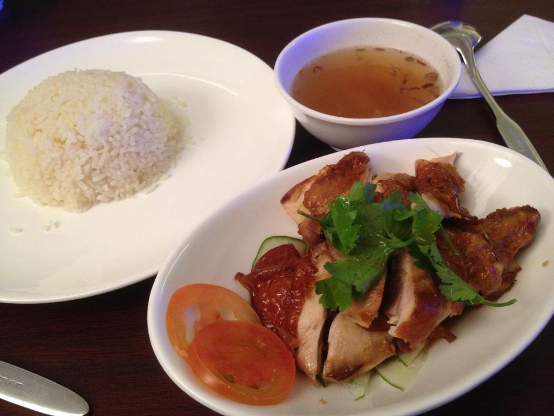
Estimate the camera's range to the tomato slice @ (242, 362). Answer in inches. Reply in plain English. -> Seen from the camera, the tomato slice @ (242, 362) lies at a depth of 11.2 inches.
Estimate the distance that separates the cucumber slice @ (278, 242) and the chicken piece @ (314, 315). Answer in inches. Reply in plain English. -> The Euclidean distance from the cucumber slice @ (278, 242) to the chicken piece @ (314, 315) measures 2.5 inches.
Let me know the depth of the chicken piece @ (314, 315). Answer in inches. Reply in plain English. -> The z-distance from the camera to the chicken piece @ (314, 315) is 11.9 inches.
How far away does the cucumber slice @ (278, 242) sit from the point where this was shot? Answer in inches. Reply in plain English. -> The cucumber slice @ (278, 242) lies at roughly 13.9 inches from the camera.
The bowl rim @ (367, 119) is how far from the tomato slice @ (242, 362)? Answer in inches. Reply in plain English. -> Measured in 3D, the distance from the tomato slice @ (242, 362) to the bowl rim @ (367, 119) is 6.9 inches.
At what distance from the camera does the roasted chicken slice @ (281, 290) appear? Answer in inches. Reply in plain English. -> In camera coordinates, the roasted chicken slice @ (281, 290) has a depth of 12.3 inches.
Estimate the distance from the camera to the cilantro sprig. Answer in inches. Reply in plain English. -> The depth of the cilantro sprig is 11.7 inches.
